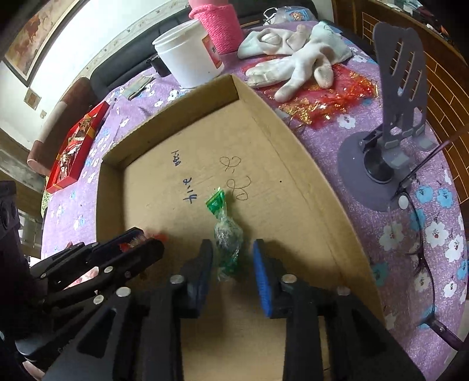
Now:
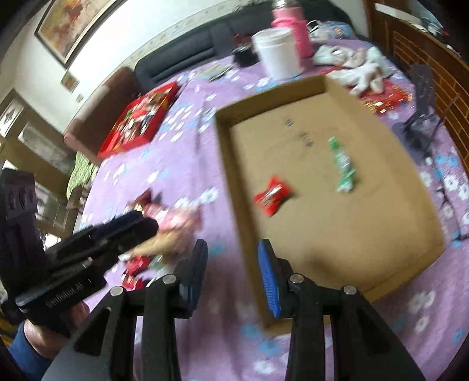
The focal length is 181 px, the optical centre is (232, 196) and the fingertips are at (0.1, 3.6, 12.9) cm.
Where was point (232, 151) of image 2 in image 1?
[121, 201]
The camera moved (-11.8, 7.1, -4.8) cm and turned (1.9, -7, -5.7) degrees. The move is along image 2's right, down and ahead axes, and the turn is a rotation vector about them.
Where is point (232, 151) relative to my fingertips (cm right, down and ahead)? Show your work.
Match in image 1: (121, 201)
Lens distortion: too large to triangulate
Depth by eye: about 26.2 cm
Right of the camera: about -0.1 cm
Down from the camera: about -6.8 cm
From the fingertips = (right, down, depth) - fingertips = (-0.1, -6.8, 26.2) - (0.1, 3.6, 12.9) = (-0.2, -10.4, 13.3) cm
If I closed now, would that point be between the fingertips? no
